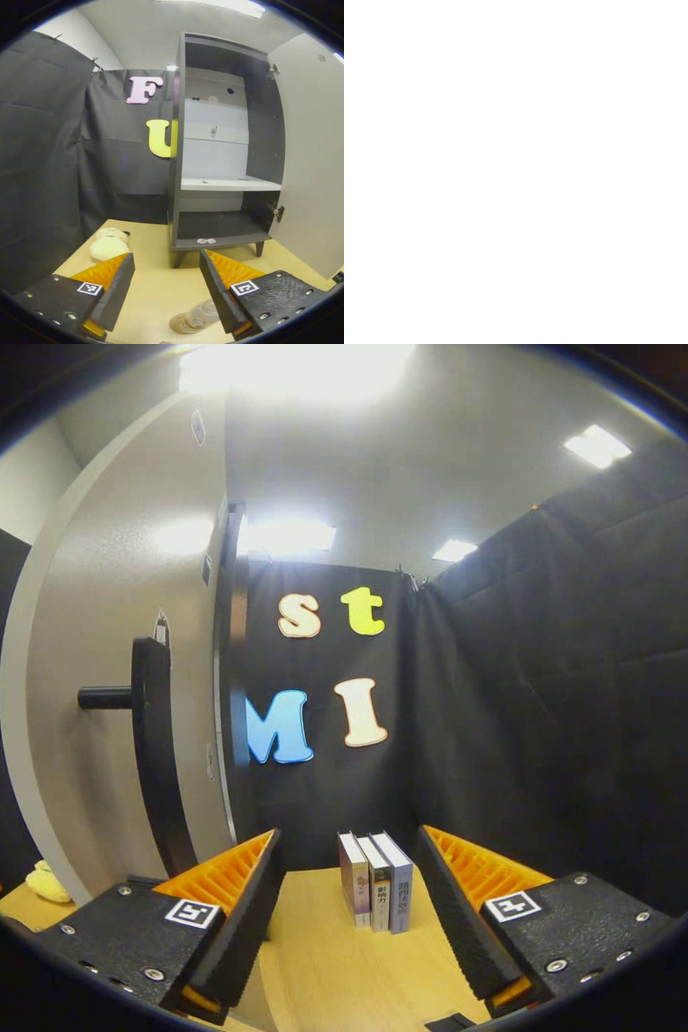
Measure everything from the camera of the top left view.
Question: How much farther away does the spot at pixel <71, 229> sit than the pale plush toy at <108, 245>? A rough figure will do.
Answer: 387 millimetres.

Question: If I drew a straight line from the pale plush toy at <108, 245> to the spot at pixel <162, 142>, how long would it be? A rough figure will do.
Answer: 830 millimetres.

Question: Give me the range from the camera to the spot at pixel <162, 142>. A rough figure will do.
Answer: 1059 millimetres.

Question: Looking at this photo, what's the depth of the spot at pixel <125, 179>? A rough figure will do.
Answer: 955 millimetres.

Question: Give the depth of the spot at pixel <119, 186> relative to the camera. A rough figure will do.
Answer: 950 millimetres.

